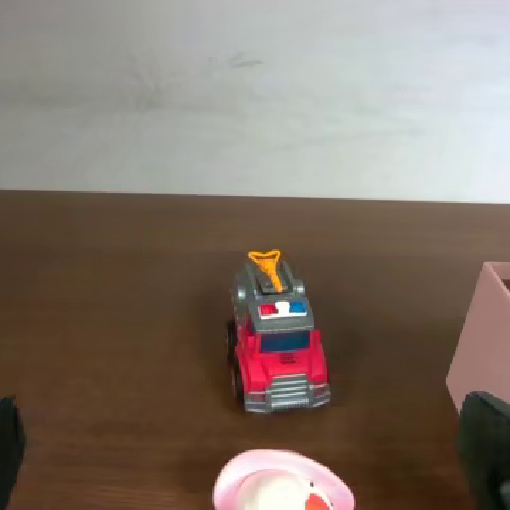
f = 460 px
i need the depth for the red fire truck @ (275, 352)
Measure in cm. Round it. About 30 cm.
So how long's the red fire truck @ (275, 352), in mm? About 107 mm.
